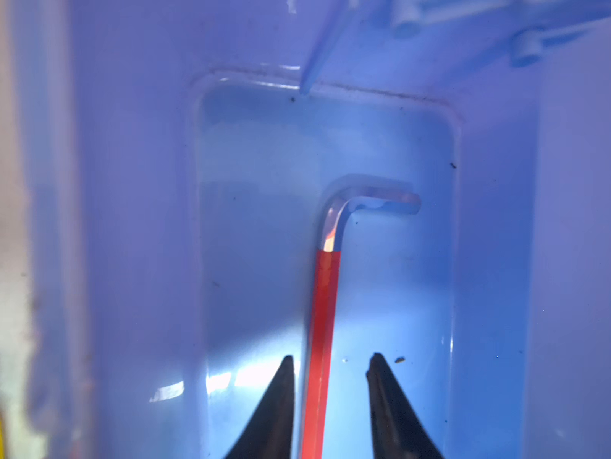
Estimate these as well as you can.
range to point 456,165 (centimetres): 13.7
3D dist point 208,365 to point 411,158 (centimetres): 13.2
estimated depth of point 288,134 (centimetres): 11.3
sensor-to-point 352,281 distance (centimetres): 12.8
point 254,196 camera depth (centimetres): 11.2
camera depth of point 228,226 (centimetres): 11.1
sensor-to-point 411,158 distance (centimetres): 13.0
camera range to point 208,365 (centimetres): 11.4
